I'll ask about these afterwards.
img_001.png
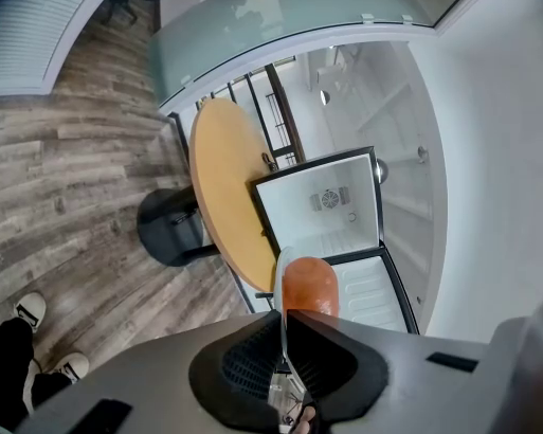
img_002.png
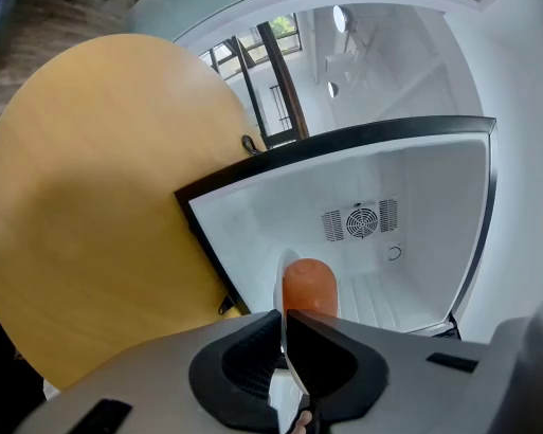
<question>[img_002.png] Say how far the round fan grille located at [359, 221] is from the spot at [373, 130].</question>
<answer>286 mm</answer>
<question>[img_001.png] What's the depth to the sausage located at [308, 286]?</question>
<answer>111 mm</answer>
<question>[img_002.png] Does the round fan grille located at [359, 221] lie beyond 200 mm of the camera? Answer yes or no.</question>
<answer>Yes</answer>
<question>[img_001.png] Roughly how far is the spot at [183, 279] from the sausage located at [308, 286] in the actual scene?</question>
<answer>1169 mm</answer>
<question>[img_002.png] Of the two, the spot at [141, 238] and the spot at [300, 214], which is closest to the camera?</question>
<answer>The spot at [141, 238]</answer>
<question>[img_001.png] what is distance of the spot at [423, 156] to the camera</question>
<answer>1918 mm</answer>
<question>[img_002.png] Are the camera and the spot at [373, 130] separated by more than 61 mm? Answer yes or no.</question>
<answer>Yes</answer>
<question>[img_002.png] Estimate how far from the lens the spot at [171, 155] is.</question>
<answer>258 mm</answer>
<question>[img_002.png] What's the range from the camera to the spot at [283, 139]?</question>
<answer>837 mm</answer>
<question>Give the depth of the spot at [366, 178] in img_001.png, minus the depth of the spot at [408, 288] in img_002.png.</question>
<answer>228 mm</answer>
